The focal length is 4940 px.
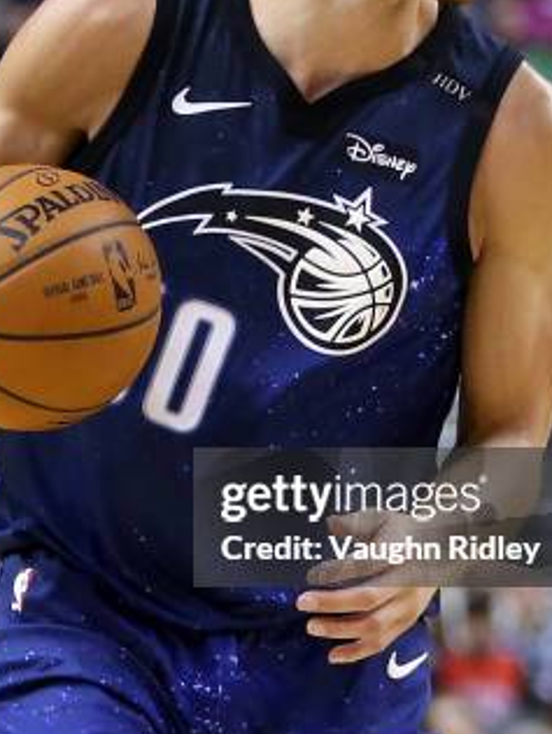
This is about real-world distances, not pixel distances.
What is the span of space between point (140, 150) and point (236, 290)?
266 mm

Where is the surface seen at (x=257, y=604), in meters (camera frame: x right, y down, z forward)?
(-0.03, 0.35, 7.23)

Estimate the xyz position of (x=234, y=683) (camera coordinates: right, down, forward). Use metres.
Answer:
(-0.06, 0.46, 7.20)

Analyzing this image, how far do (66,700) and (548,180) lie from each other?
1.08m

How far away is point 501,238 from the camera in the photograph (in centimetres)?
743

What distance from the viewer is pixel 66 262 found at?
6889 millimetres

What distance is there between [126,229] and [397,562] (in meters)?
0.61

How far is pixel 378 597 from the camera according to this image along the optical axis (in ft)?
22.7

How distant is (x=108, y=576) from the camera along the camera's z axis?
287 inches

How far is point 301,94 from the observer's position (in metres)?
7.50

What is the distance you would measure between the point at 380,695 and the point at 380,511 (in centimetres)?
43

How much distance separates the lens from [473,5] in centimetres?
2485

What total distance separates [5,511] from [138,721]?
0.58m

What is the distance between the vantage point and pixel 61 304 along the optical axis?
6.89 metres

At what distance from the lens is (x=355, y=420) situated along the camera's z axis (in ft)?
24.3

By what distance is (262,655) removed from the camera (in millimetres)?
7262

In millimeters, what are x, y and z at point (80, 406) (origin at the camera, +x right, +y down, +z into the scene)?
(-277, 56, 6980)

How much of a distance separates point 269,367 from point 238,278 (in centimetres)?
14
